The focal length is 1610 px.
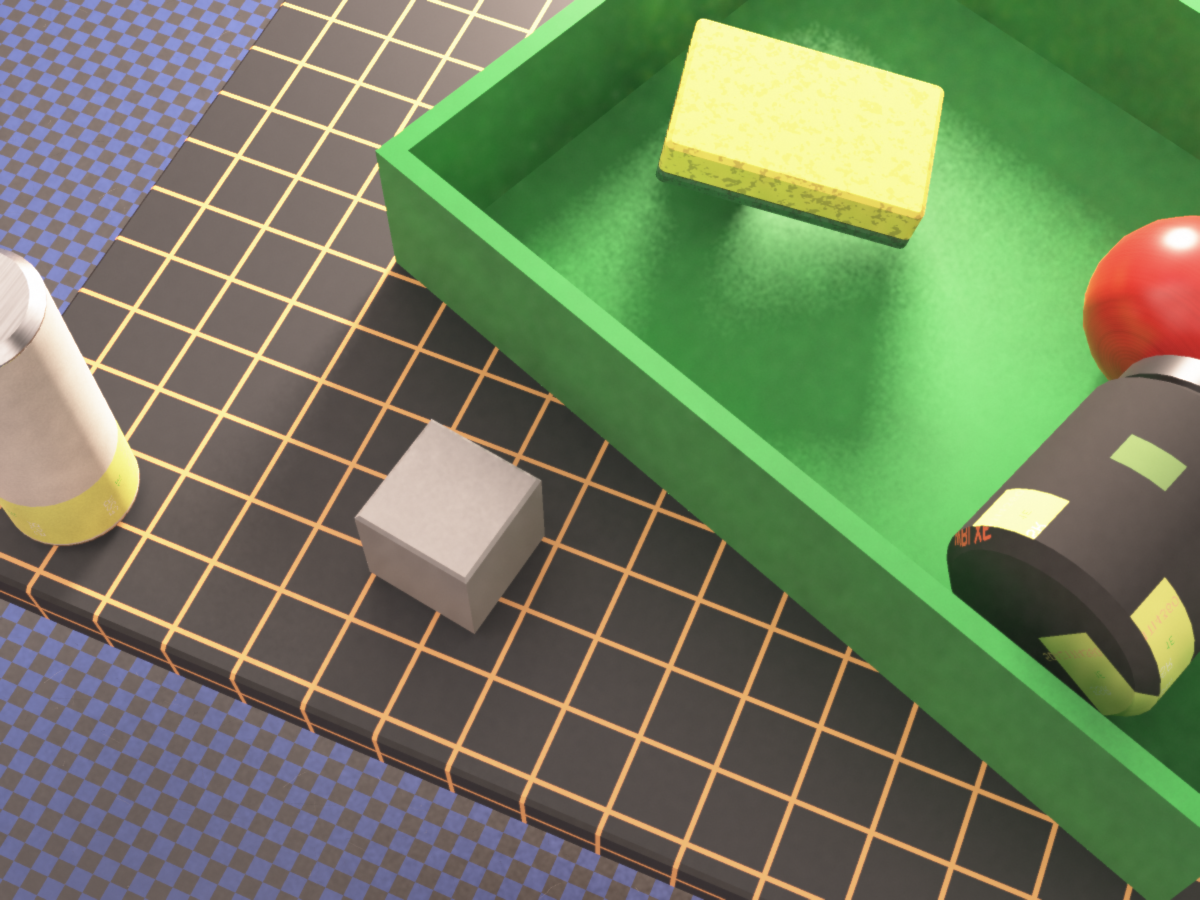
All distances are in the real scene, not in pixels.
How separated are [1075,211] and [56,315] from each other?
0.434 m

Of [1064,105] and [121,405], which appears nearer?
[121,405]

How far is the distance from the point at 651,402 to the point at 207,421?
0.192 m

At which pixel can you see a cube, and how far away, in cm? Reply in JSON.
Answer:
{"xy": [452, 525], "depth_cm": 58.5}

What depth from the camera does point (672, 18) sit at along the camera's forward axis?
2.391ft

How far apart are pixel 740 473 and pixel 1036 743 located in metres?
0.139

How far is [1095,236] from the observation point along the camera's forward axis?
2.316 ft

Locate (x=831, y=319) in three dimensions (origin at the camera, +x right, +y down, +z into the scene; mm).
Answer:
(99, -56, 684)

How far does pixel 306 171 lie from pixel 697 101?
0.613 feet

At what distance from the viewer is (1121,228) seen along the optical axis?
70.8cm

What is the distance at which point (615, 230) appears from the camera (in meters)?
0.707

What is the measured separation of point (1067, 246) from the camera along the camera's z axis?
703 mm

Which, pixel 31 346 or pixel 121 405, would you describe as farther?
pixel 121 405

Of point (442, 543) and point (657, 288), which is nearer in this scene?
point (442, 543)

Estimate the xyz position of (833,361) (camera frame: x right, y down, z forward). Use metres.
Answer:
(0.098, -0.037, 0.674)

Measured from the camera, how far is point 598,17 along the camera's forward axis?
26.77 inches

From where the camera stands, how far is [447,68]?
75.5 centimetres

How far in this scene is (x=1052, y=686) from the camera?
0.529 m
